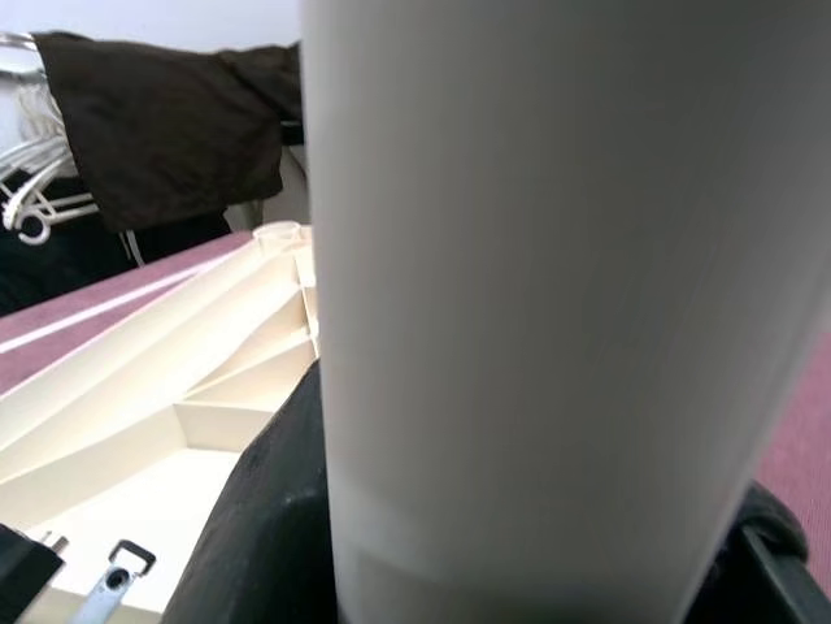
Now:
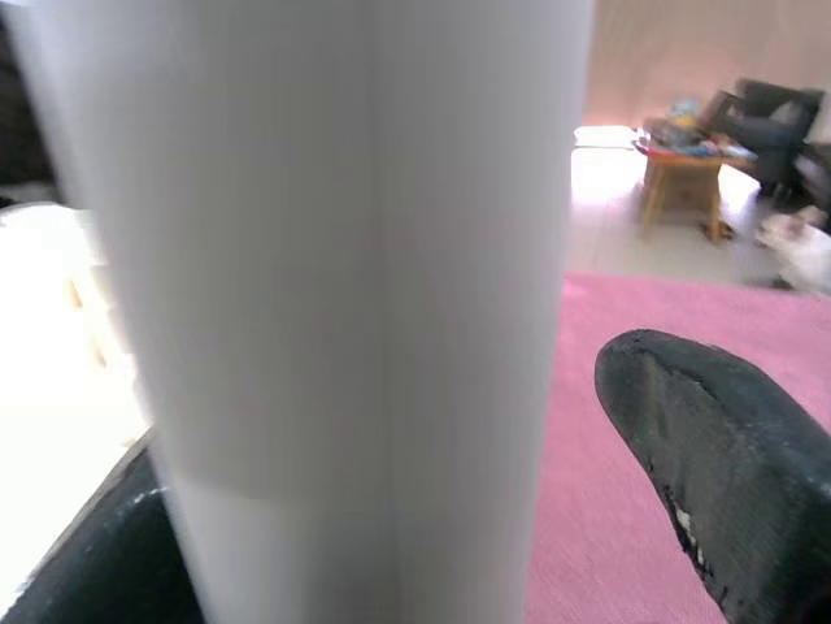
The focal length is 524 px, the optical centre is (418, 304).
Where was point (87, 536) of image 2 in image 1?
on the gripper
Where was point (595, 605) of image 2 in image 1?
out of view
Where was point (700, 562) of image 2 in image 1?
on the gripper
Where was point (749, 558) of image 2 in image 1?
out of view
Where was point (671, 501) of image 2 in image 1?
on the gripper
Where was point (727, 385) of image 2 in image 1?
on the gripper
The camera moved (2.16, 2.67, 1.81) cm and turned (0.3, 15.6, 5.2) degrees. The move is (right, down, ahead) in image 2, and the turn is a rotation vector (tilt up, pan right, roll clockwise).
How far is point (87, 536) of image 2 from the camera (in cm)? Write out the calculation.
In image 1: it moves with the camera, so can't triangulate
Depth ≈ 5.5 cm
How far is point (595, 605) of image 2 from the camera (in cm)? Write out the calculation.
In image 1: out of view, so can't triangulate
Depth ≈ 20.4 cm
